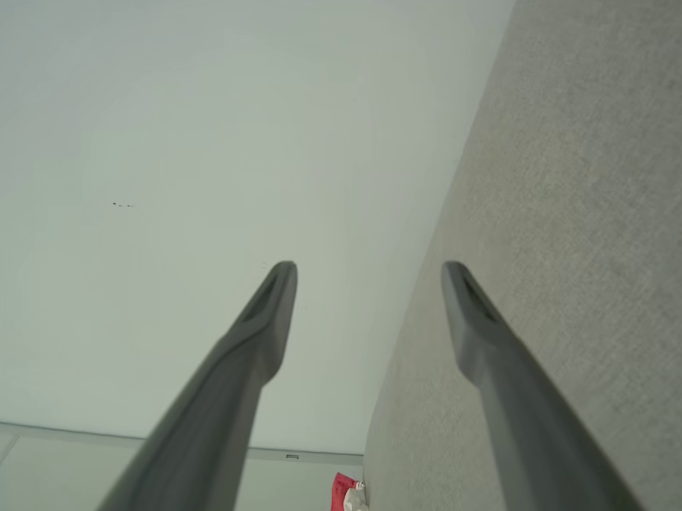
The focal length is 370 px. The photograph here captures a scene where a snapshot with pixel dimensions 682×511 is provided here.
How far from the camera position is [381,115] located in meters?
0.557

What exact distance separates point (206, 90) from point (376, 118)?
259 millimetres

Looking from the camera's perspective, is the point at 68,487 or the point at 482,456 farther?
the point at 68,487

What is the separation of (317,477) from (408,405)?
85.5 centimetres

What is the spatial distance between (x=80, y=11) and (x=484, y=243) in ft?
2.040

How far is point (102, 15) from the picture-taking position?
19.94 inches

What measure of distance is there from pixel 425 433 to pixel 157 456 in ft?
1.177

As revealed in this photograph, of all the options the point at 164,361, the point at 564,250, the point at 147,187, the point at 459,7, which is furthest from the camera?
the point at 164,361

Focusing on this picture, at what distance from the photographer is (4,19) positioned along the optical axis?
51.7 centimetres

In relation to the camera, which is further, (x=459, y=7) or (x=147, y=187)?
(x=147, y=187)

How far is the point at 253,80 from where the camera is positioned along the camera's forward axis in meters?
0.542

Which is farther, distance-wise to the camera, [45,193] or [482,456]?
[45,193]

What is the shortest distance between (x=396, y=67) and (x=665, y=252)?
470mm

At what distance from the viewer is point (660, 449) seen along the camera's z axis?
13.0 centimetres

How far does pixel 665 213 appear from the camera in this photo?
13.8cm

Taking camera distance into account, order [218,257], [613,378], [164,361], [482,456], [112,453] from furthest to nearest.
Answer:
[112,453] > [164,361] > [218,257] > [482,456] > [613,378]

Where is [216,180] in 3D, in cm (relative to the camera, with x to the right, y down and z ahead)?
(-21.5, -13.0, 64.3)

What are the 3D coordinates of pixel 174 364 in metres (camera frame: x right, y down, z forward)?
(-0.419, 0.275, 0.944)

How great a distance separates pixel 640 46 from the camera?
158 mm

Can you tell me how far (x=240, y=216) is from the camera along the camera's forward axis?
0.680 m

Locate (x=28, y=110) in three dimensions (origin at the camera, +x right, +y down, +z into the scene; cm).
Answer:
(-50.2, -23.3, 59.2)

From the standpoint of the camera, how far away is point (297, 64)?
1.721 ft

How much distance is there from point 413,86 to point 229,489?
0.563 meters
